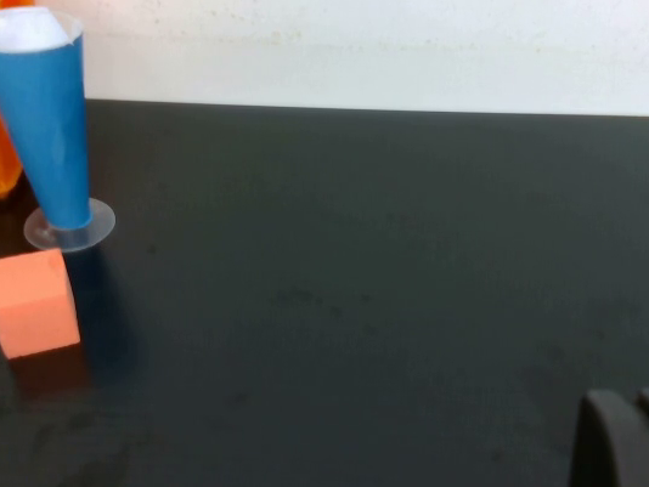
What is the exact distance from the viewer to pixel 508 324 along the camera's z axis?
1.360 ft

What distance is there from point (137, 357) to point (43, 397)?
0.048 m

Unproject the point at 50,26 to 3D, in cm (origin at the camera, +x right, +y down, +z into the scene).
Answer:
(-14.5, -11.5, 39.7)

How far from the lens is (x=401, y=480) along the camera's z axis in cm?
33.5

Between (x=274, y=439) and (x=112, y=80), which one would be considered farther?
(x=112, y=80)

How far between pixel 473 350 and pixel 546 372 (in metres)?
0.039

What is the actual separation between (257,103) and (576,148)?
10.12 inches

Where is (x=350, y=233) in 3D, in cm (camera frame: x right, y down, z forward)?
(1.7, -0.6, 47.3)

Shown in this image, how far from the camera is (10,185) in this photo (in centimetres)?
49.5

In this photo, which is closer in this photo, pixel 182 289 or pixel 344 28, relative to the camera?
pixel 182 289

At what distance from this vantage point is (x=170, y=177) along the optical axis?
0.513m

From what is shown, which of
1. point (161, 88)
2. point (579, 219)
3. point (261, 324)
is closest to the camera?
point (261, 324)

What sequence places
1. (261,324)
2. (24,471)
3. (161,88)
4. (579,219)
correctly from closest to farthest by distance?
1. (24,471)
2. (261,324)
3. (579,219)
4. (161,88)

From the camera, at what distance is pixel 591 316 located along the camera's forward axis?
1.388 feet

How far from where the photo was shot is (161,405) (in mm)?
361

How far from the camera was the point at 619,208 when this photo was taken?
0.508 metres

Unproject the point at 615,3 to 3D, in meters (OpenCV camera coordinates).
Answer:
(0.219, -0.181, 0.556)

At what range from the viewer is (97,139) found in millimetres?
547

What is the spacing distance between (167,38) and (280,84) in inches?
3.71

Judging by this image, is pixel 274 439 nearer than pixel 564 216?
Yes

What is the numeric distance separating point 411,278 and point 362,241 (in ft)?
0.147

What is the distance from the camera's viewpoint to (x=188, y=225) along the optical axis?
0.472 metres

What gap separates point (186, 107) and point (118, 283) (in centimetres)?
20.8
